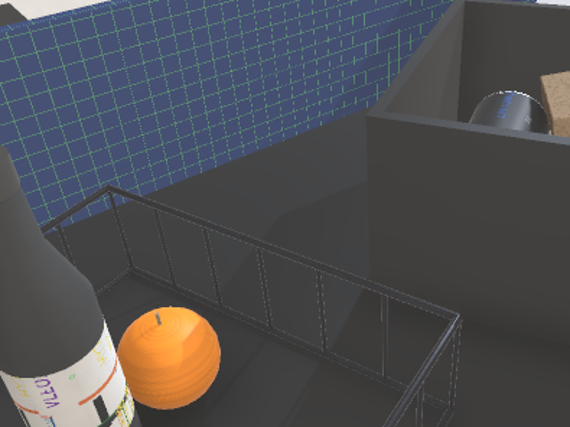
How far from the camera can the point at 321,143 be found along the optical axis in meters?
0.765

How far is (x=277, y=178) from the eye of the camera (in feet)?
2.339

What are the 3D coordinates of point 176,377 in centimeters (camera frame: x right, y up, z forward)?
(-7.0, -10.7, 44.2)

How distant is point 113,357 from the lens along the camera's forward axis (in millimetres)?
398

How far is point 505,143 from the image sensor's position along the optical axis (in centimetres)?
41.5

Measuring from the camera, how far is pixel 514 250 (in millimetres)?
458

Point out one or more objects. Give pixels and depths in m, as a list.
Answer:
- bottle (45, 332): 0.349 m

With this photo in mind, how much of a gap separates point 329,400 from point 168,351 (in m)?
0.119

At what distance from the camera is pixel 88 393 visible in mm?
382

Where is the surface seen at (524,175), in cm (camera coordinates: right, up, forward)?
(15.7, 2.5, 42.2)

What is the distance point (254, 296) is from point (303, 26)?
0.426 metres

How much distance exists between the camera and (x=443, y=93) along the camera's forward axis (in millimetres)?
614

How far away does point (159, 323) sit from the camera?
454mm
